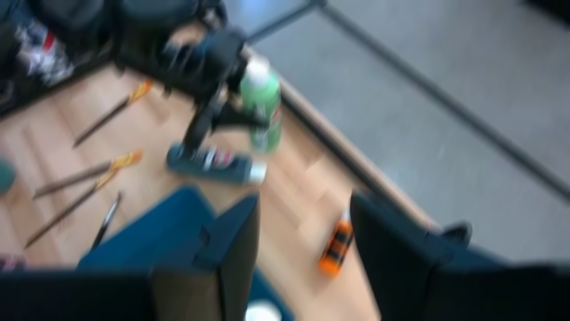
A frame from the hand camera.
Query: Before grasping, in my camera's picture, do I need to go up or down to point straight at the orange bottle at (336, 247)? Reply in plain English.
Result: That's a move down.
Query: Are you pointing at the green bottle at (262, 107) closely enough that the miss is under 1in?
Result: No.
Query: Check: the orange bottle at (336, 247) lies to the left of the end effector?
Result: No.
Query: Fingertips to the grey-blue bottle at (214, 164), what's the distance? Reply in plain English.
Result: About 15.4in.
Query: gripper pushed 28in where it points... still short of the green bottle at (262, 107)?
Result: No.
